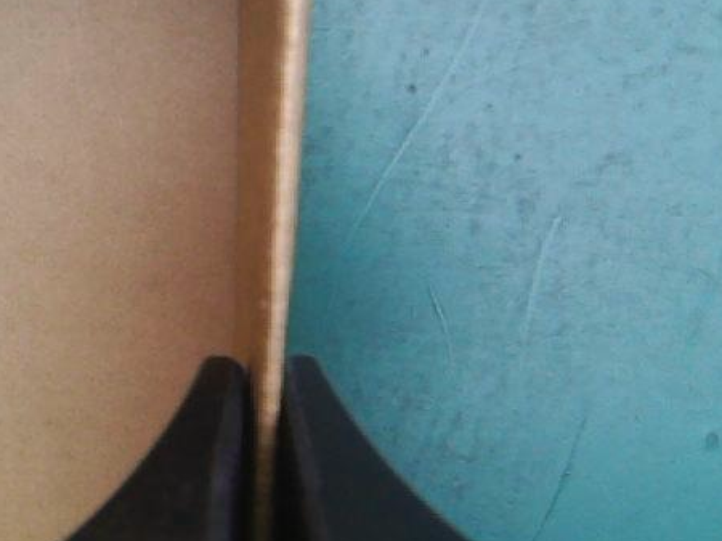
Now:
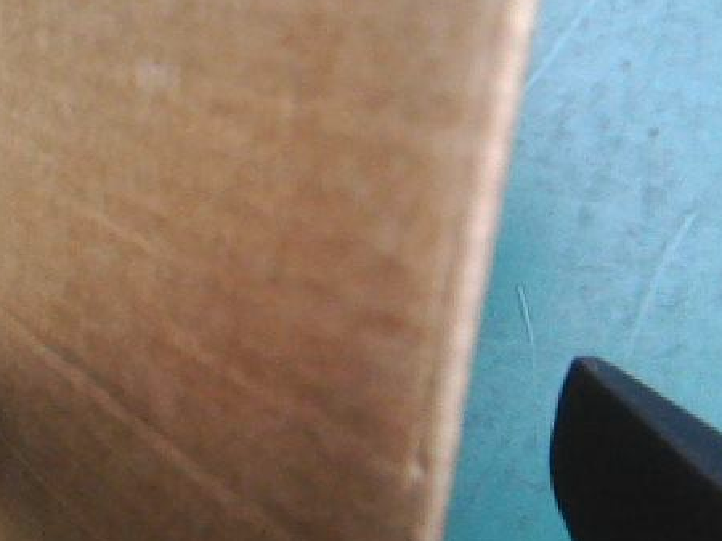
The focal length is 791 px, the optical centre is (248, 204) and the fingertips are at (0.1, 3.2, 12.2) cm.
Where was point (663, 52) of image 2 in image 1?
[516, 95]
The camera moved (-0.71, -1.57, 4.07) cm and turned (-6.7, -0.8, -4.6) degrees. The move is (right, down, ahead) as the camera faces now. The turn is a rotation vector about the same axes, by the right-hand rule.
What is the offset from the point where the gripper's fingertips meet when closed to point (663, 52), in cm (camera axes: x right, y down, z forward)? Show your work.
Same point in image 1: (516, 95)
Lens distortion: small
With the camera's turn undone = (516, 95) rotated by (6.7, 0.8, 4.6) degrees = (546, 21)
Shift in x = 546 - 663 = -117 px
Pixels from centre = 546 - 248 = 298 px
Depth = (focal length * move right - pixels from centre * move ahead) / shift = (791 * (-0.71) - 298 * 4.07) / (-117) = (-561.61 - 1212.86) / (-117) = -1774.47 / (-117) = 15.2 cm
Right of the camera = (x - centre x) * depth / focal length = (663 - 248) * 15.2 / 791 = 8.0 cm
Down from the camera = (y - centre y) * depth / focal length = (52 - 204) * 15.2 / 791 = -2.9 cm
Offset = (right, down, depth) - fingertips = (8.0, -2.9, 15.2) - (0.1, 3.2, 12.2) = (7.9, -6.1, 3.0) cm
Between the fingers? no
